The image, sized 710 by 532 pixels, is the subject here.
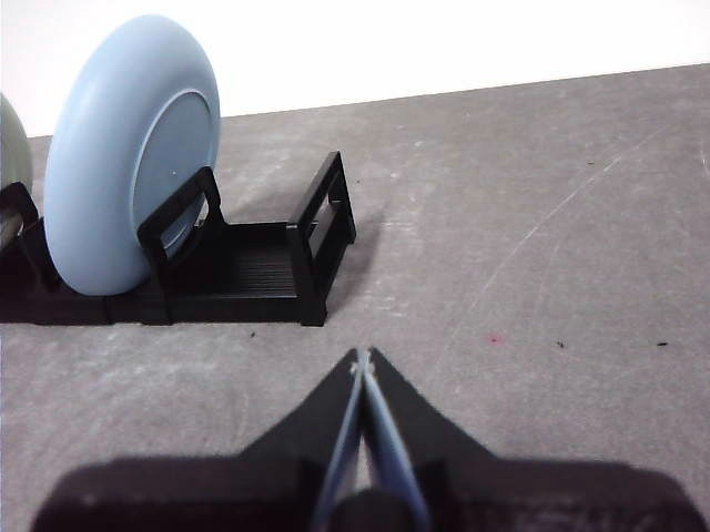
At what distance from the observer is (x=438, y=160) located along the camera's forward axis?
0.536m

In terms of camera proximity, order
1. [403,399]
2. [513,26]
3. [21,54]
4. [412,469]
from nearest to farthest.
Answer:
1. [412,469]
2. [403,399]
3. [513,26]
4. [21,54]

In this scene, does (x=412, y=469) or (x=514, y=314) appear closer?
(x=412, y=469)

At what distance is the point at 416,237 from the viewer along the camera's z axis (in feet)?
1.355

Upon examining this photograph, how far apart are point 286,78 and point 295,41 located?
0.182 feet

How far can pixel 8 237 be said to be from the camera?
0.464m

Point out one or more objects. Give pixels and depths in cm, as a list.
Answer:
- rack (301,249): 30.9 cm
- blue plate (128,155): 29.1 cm

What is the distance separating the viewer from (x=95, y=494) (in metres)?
0.052

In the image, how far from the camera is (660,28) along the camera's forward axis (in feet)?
2.136

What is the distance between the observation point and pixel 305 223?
1.021ft

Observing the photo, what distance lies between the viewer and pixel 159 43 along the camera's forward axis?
11.78 inches

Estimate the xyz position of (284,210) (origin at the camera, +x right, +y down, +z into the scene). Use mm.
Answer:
(-79, -55, 499)

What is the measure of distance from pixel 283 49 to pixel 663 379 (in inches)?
26.78

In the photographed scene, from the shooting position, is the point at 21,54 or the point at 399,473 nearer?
the point at 399,473

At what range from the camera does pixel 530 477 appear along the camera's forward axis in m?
0.055

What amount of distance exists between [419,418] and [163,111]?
0.287 meters

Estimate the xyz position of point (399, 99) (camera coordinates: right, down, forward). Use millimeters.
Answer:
(53, -246, 742)

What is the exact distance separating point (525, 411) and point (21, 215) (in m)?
0.465
